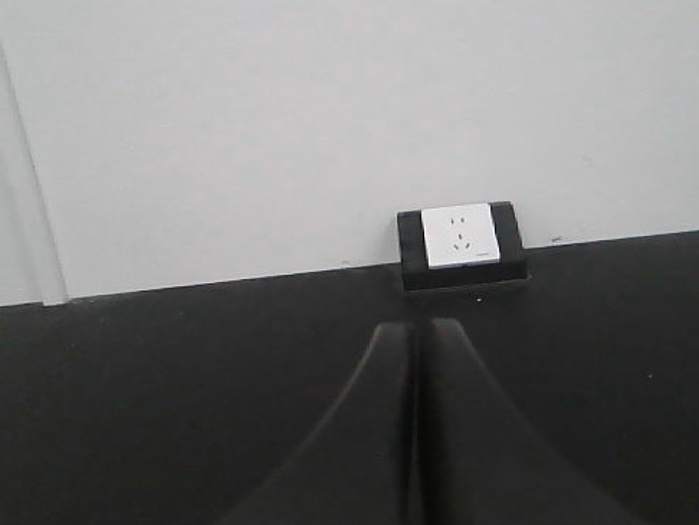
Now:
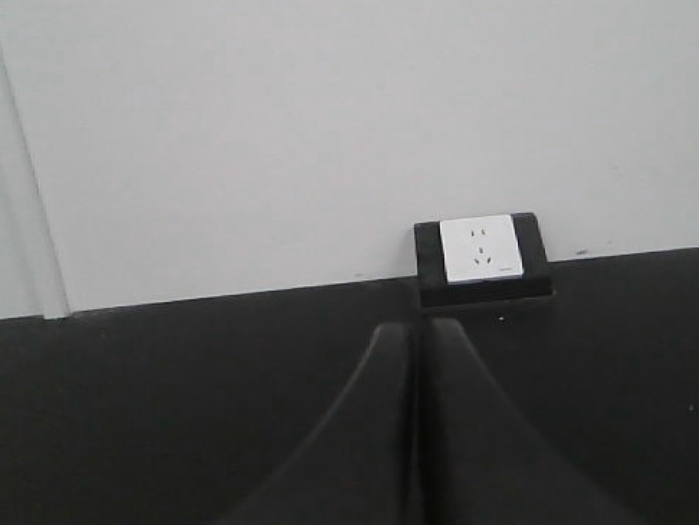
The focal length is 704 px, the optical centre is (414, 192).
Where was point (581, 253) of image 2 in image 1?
[556, 240]
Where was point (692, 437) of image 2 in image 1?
[649, 403]
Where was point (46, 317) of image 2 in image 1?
[46, 303]
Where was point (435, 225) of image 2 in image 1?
[416, 213]
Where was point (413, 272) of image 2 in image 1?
[396, 259]
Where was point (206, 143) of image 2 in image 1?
[197, 137]
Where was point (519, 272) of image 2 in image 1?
[496, 257]
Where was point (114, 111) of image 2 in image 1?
[109, 107]
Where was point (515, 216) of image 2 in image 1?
[493, 205]
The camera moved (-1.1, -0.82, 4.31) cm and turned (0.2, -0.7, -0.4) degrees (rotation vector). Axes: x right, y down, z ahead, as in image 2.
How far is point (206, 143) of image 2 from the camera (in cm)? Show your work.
Match in image 1: (197, 137)
Lens distortion: small
With the camera's turn undone = (197, 137) rotated by (-0.2, 0.7, 0.4) degrees = (207, 138)
Shift in y = 138 - 143 = -5 px, too small to triangulate
Depth by eye: about 80.1 cm
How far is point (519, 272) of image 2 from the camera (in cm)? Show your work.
Match in image 1: (496, 257)
Lens distortion: small
With the camera's turn undone = (496, 257) rotated by (-0.2, 0.7, 0.4) degrees = (504, 260)
Shift in x = 504 - 519 = -15 px
Pixels from centre = 504 - 414 = 90 px
Depth = (focal length * move right - pixels from centre * move ahead) / shift = (704 * (-1.1) - 90 * 4.31) / (-15) = (-774.4 - 387.9) / (-15) = -1162.3 / (-15) = 77.5 cm
